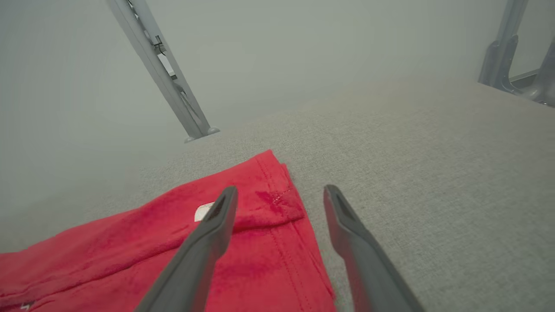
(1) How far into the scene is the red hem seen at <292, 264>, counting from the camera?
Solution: The red hem seen at <292, 264> sits about 13.4 cm away.
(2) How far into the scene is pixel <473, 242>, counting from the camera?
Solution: Pixel <473, 242> sits about 12.4 cm away.
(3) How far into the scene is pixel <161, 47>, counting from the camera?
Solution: Pixel <161, 47> sits about 51.4 cm away.
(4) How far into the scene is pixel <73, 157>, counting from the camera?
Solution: Pixel <73, 157> sits about 61.8 cm away.
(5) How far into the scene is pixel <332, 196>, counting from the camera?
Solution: Pixel <332, 196> sits about 9.4 cm away.
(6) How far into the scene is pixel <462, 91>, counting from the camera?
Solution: Pixel <462, 91> sits about 25.8 cm away.
